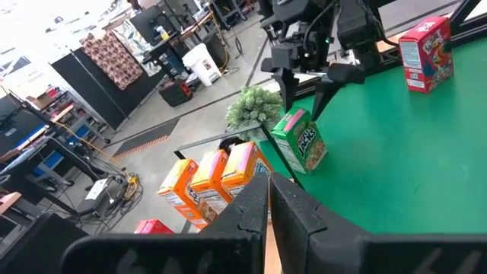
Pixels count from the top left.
Input: what length is the red box at (423, 46)
[centimetres]
Output: Approximately 13.0 cm.
Input: How far back from the lens is the red box at (423, 46), in centimetres?
Output: I'd estimate 43.1 cm.
